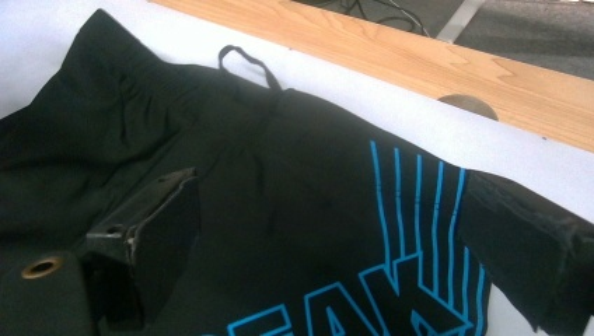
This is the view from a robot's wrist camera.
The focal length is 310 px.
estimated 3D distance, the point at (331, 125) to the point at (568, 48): 1445 mm
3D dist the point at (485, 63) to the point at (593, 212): 154 mm
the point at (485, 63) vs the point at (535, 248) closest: the point at (535, 248)
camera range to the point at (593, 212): 165 mm
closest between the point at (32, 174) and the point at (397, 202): the point at (397, 202)
